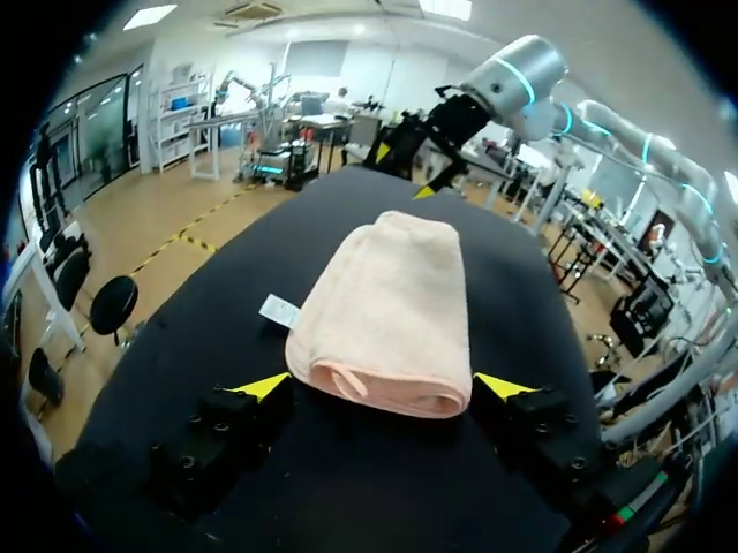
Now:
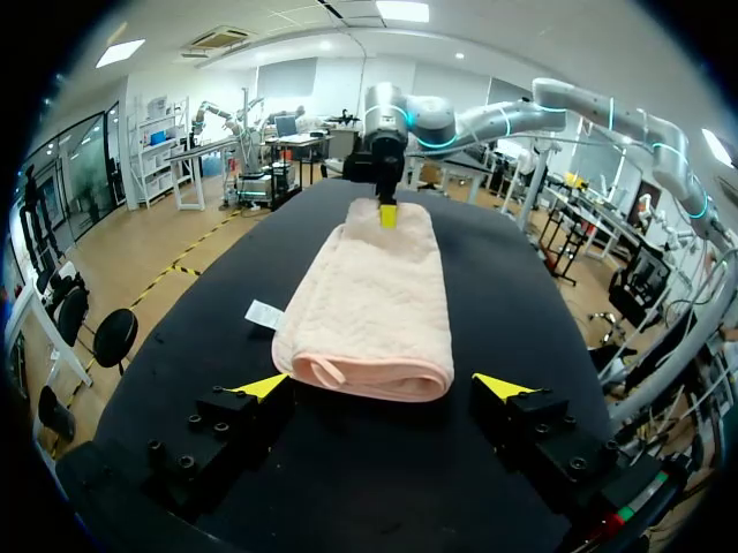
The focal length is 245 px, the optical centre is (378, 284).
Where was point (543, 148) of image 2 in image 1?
[567, 162]
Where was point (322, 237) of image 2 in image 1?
[344, 230]
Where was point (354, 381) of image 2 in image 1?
[374, 394]
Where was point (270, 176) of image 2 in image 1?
[288, 154]
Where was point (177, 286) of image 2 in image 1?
[182, 257]
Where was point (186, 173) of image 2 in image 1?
[203, 141]
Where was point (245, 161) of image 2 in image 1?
[264, 136]
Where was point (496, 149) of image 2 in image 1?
[518, 155]
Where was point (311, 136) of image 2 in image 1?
[335, 119]
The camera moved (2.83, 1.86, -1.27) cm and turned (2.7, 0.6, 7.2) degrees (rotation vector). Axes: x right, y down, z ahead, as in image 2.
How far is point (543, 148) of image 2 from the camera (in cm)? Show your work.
Same point in image 1: (567, 162)
Lens distortion: too large to triangulate
Depth ≈ 156.3 cm
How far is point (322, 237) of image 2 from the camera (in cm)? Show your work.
Same point in image 1: (344, 230)
Lens distortion: small
With the camera's turn undone = (344, 230) rotated by (-2.7, -0.6, -7.2) degrees = (336, 247)
Disparity in x = 336 - 322 = 14 px
Pixels from centre = 336 - 378 = -42 px
Depth = (focal length · move right - pixels from centre · move ahead) / disparity = (245 · 2.83 - (-42) · (-1.27)) / 14 = (693.35 - 53.34) / 14 = 640.01 / 14 = 45.7 cm
